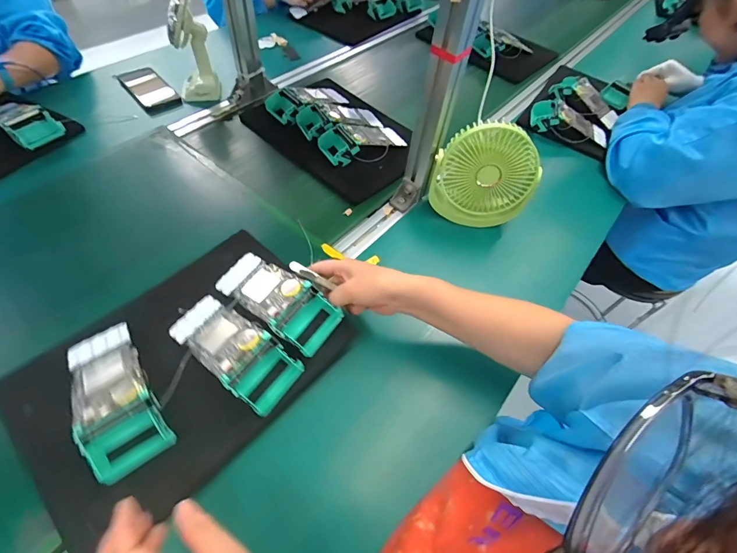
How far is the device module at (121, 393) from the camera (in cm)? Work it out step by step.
Opposite edges: (81, 341), (138, 468)
True size ≈ 14.9 cm
Size in pixels = sqrt((138 - 81)^2 + (468 - 341)^2) = 139 px
Focal length ≈ 370 px
Distance from the camera = focal length * true size / size in pixels = 370 * 14.9 / 139 = 39.7 cm
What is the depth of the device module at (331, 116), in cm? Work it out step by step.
Opposite edges: (297, 124), (370, 111)
True size ≈ 15.2 cm
Size in pixels = sqrt((370 - 297)^2 + (124 - 111)^2) = 74 px
Distance from the camera = focal length * true size / size in pixels = 370 * 15.2 / 74 = 76.0 cm
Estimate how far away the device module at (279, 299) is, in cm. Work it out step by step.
Opposite edges: (234, 263), (330, 336)
True size ≈ 15.3 cm
Size in pixels = sqrt((330 - 234)^2 + (336 - 263)^2) = 121 px
Distance from the camera = focal length * true size / size in pixels = 370 * 15.3 / 121 = 46.8 cm
